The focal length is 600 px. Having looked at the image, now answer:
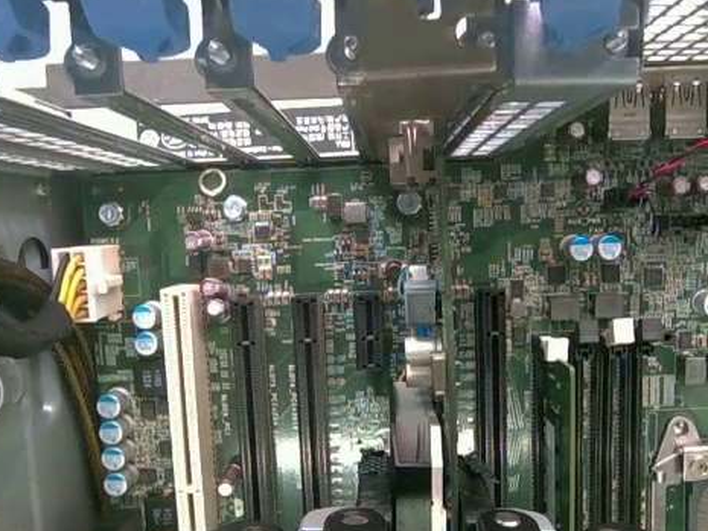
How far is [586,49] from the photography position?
91mm

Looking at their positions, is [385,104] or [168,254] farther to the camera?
[168,254]

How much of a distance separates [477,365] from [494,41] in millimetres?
134

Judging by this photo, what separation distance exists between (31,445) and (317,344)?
9.2 cm

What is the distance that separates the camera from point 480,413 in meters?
0.203

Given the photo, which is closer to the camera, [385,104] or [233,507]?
[385,104]

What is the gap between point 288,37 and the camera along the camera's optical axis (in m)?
0.086

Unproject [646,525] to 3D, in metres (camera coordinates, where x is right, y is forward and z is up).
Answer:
(0.104, 0.203, -0.093)

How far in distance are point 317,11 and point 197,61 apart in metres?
0.021

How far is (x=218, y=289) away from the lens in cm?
19.8

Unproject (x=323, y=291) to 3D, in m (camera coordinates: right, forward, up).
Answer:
(-0.010, 0.206, -0.009)

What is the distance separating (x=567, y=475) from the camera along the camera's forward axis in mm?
187

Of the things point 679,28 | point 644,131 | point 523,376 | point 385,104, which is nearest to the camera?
point 385,104

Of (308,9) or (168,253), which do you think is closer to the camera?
(308,9)

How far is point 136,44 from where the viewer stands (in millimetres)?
87

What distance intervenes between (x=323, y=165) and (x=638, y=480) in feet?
0.510

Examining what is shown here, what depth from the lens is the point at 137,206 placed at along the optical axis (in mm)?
206

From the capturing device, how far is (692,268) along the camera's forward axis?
198 millimetres

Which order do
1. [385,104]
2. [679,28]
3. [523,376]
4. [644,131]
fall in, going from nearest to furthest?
[385,104], [679,28], [644,131], [523,376]

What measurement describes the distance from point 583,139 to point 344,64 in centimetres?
13.0

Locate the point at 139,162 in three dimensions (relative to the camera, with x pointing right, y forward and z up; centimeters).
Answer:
(-6.3, 18.2, 3.1)

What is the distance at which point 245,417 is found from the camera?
0.683 ft

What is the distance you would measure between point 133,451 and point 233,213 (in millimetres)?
89
